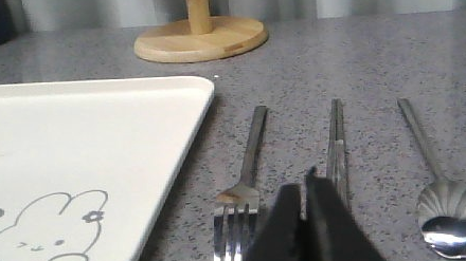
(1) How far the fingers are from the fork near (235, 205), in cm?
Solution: 16 cm
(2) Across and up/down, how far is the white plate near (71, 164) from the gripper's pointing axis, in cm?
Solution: left 16 cm / down 11 cm
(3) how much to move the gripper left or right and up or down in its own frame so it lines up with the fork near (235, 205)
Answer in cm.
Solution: left 4 cm / down 9 cm
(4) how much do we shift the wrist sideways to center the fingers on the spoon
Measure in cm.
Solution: right 7 cm
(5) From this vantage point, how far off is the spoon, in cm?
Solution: 26 cm
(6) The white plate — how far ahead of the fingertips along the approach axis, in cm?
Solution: 21 cm
